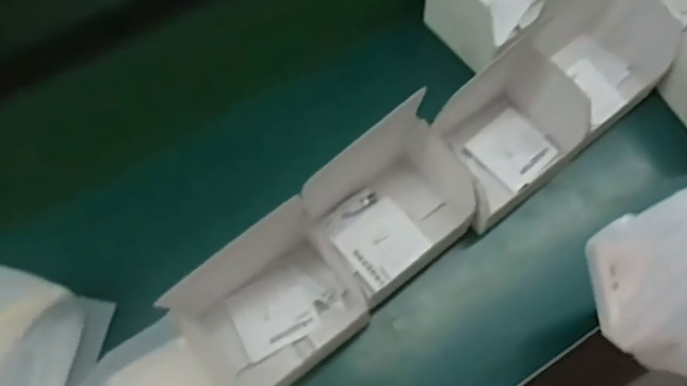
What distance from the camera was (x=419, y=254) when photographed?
0.670 metres

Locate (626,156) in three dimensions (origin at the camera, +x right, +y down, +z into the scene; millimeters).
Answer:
(346, -44, 742)

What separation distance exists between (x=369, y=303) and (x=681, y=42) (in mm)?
447

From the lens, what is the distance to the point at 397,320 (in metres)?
0.665

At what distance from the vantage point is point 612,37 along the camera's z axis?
0.748 m

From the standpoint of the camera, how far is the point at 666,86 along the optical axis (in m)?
0.726

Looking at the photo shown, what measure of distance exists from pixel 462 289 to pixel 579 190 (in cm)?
18.4

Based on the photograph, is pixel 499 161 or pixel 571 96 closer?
pixel 571 96

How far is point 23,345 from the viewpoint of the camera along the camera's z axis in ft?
1.844

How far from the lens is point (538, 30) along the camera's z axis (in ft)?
2.039

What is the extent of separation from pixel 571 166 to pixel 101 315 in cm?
54.0

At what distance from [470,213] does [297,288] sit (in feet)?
0.651

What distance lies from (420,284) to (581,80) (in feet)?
1.026

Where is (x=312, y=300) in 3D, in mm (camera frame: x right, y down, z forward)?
(-30, 113, 664)

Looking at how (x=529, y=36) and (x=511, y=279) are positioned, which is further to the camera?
(x=511, y=279)

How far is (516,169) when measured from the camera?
0.710 meters

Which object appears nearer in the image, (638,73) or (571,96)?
(571,96)

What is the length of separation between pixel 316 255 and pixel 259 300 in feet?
0.250

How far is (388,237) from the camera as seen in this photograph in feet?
2.249

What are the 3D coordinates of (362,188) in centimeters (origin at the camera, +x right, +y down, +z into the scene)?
(2.4, -0.5, 70.6)

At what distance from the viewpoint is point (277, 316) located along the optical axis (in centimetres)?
66.1
